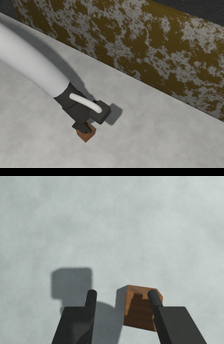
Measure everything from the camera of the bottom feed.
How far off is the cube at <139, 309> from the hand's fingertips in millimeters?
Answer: 37
